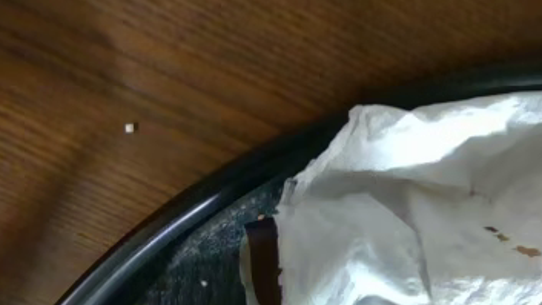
Prompt: Could you check if point (25, 161) is closer to the camera than 70 millimeters? (yes/no)
Response: No

Prompt: Find the depth of point (426, 147). [mm] Tell me briefly.
Response: Somewhere near 110 millimeters.

Prompt: Let me know the depth of point (352, 255). [mm] Tell me briefly.
Response: 96 millimeters from the camera.

Prompt: Tell me the distance from the viewpoint to point (6, 137). [mm] Tell me briefly.
Response: 138 millimeters or so.

Prompt: Which is more close to camera, point (361, 169) or point (114, 8)? Tell me briefly.
Response: Point (361, 169), by the look of it.

Prompt: Distance of point (89, 216) from the lens? [mm] Tell me briefly.
Response: Roughly 143 millimeters.

Prompt: Estimate the true distance between point (6, 137) and point (25, 161). [mm] Answer in a sentence.
Response: The distance is about 8 millimeters.

